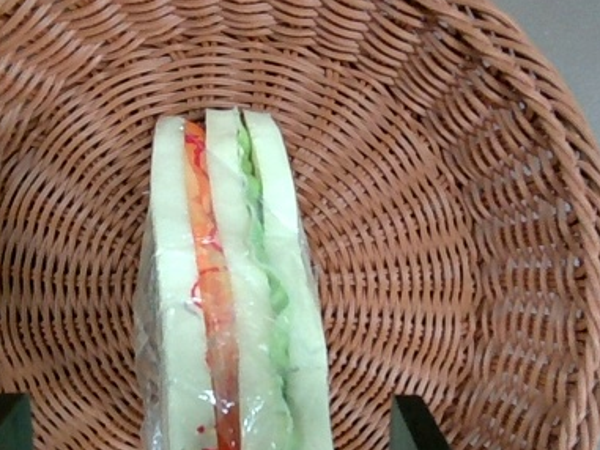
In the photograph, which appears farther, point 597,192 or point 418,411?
point 597,192

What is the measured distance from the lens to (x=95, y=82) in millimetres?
250

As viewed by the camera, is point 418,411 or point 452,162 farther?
point 452,162

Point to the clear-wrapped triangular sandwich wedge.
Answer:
(233, 346)

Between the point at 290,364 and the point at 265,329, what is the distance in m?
0.013

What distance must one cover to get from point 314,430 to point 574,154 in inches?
5.30

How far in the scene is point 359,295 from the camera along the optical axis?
10.38 inches

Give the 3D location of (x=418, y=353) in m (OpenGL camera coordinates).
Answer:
(0.051, -0.056, -0.269)

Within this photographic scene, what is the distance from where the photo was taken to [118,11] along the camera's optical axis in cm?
23.0

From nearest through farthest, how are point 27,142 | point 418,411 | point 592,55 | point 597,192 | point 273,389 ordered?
point 418,411 → point 273,389 → point 597,192 → point 27,142 → point 592,55

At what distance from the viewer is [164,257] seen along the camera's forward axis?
0.192m

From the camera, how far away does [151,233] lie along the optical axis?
8.05 inches

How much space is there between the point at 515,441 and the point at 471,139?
12.1cm

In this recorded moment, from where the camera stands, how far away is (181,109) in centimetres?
25.2

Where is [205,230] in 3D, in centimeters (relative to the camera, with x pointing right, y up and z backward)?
(-3.1, -0.2, -20.0)

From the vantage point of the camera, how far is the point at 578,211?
0.223 meters

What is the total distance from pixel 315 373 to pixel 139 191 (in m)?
0.119

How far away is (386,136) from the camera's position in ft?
0.852
